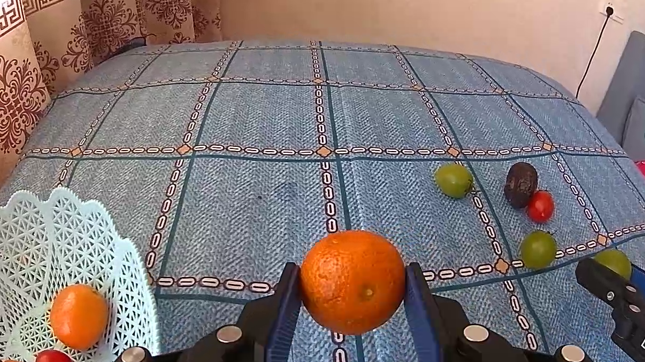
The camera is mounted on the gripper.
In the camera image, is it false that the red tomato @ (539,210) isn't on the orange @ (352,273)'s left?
no
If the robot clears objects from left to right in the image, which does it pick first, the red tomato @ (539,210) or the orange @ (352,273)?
the orange
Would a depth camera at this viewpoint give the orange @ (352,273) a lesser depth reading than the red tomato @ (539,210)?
yes
